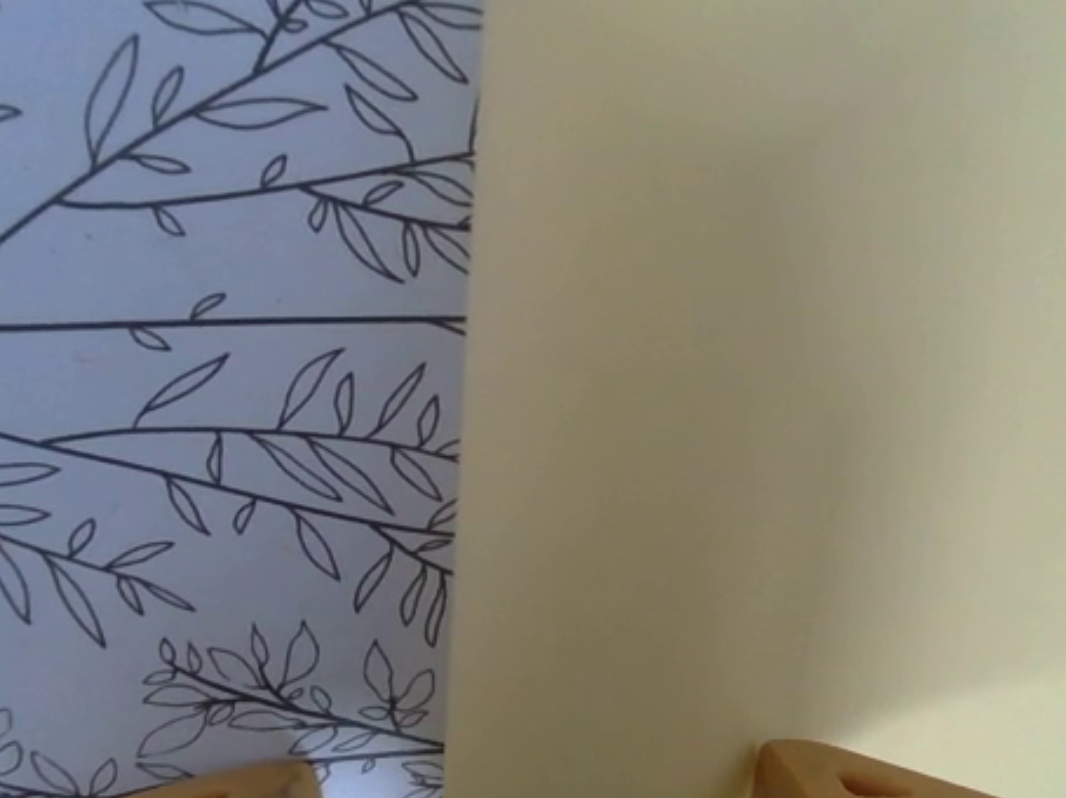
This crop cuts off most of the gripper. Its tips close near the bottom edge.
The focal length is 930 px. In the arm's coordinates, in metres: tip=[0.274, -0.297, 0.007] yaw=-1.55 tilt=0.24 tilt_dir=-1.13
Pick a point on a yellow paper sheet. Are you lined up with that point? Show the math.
Yellow paper sheet: pixel (872, 367)
Where the gripper would land: (522, 776)
Gap right in the image ≈ 0.034 m
Gap up in the image ≈ 0.041 m
Image right, in the arm's axes = (cos(yaw), sin(yaw)) = (cos(-1.55), sin(-1.55)) = (0.021, -1.000)
Image up, in the arm's axes = (-sin(yaw), cos(yaw)) = (1.000, 0.021)
Move = gap right · image right + gap up · image up = 0.034 · (0.021, -1.000) + 0.041 · (1.000, 0.021) = (0.042, -0.033) m
Goal = tip + move = (0.274, -0.297) + (0.042, -0.033) = (0.316, -0.330) m
Length of the move = √(0.042² + (-0.033)²) = 0.053 m
Lined up (within 0.02 m)? 0.053 ≥ 0.02, so no
